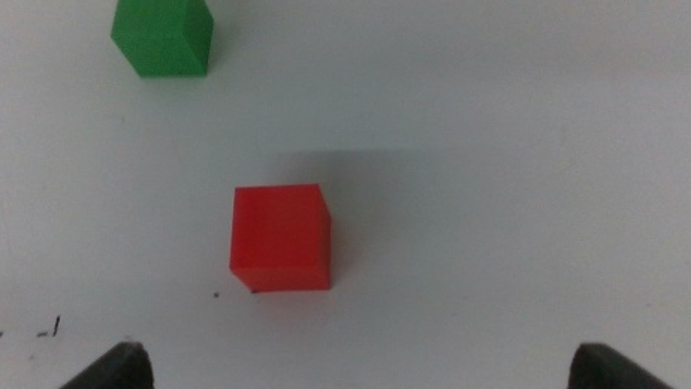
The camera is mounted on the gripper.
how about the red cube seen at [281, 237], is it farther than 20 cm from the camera yes
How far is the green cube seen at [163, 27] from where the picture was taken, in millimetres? 439 mm
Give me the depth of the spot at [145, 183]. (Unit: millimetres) 455 mm
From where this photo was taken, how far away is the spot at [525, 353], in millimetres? 386 mm
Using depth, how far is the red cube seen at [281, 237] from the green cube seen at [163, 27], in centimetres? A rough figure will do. 17 cm
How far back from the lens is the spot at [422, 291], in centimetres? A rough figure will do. 41 cm
